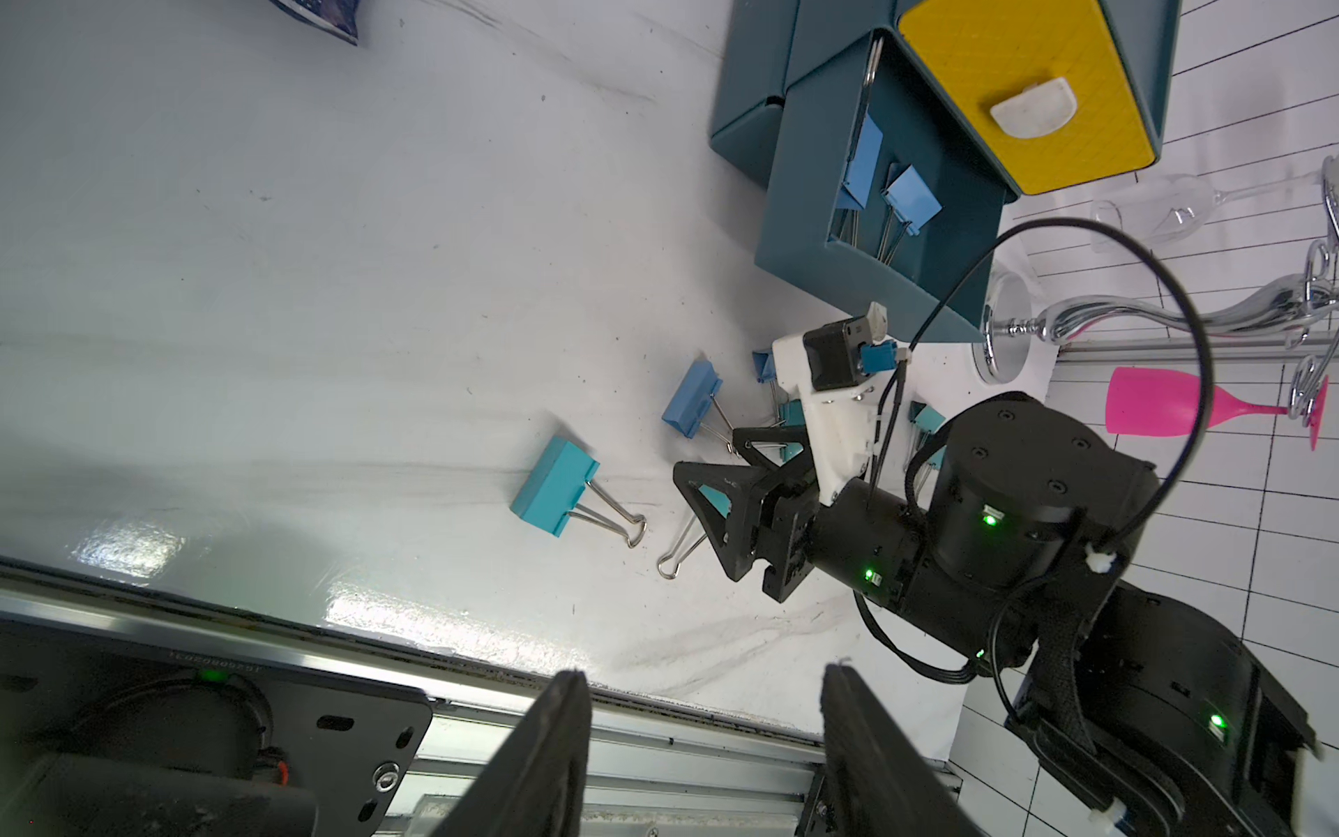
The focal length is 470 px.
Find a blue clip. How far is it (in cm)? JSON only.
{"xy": [699, 385], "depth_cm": 35.4}
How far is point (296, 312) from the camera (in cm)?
22.4
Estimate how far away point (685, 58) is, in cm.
34.1
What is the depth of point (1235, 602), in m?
0.626
